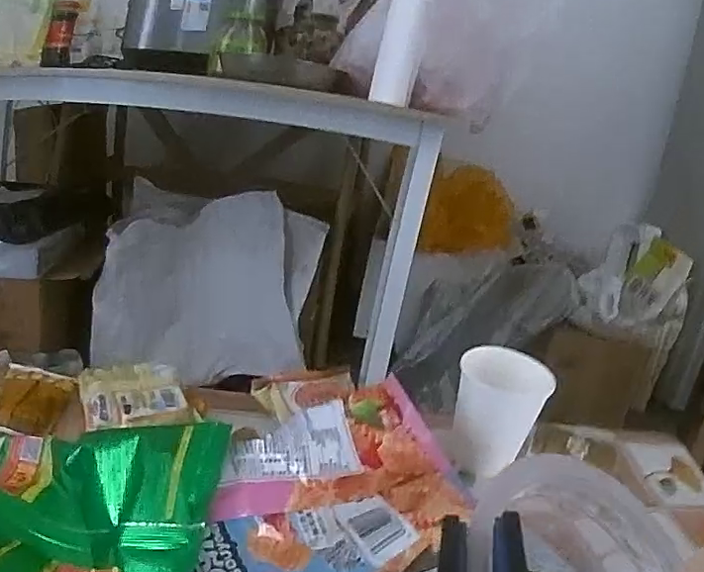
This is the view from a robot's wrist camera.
Q1. How much distance separates the camera from the spot at pixel column 253, row 156? [feet] Reply in plain English.
A1. Maybe 5.9 feet.

Q2. For this image, determine the depth of the spot at pixel column 178, row 165. [feet] Reply in plain English.
A2. Its depth is about 6.0 feet.

Q3. If you measured from the camera, would the spot at pixel column 161, row 40 or the spot at pixel column 261, row 490 be closer? Reply in plain English.
A3. The spot at pixel column 261, row 490, it seems.

Q4. How far does the spot at pixel column 664, row 0 lie from the point of view of this shot? [feet] Reply in plain English.
A4. The depth is 6.0 feet.

Q5. Measure the straight-line distance from the spot at pixel column 189, row 163 to the spot at pixel column 261, row 490. [feet] Reply in plain English.
A5. Around 5.5 feet.

Q6. What's the z-distance of the spot at pixel column 449, row 206 from the camera? [feet] Reply in plain English.
A6. Approximately 5.8 feet.

